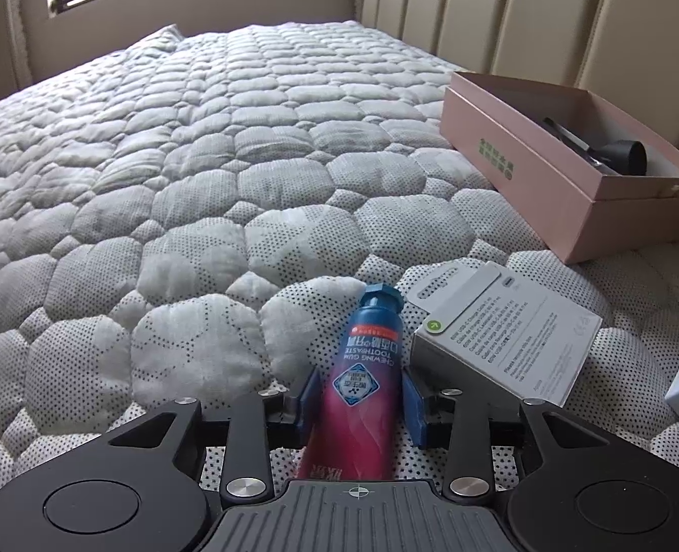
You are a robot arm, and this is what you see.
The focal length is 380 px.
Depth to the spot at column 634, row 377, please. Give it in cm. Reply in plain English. Relative to the camera, the spot at column 634, row 377 sits at a depth of 14.7cm.
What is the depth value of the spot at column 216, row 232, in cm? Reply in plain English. The depth of the spot at column 216, row 232 is 22.5cm.
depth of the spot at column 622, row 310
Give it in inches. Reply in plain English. Along the camera's viewing axis, the spot at column 622, row 310 is 7.6in out.
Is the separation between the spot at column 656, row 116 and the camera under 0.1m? no
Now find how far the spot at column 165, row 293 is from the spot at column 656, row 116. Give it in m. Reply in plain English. distance from the spot at column 656, row 116 to the spot at column 165, row 293 is roughly 0.464m
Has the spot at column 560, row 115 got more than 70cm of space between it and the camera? no
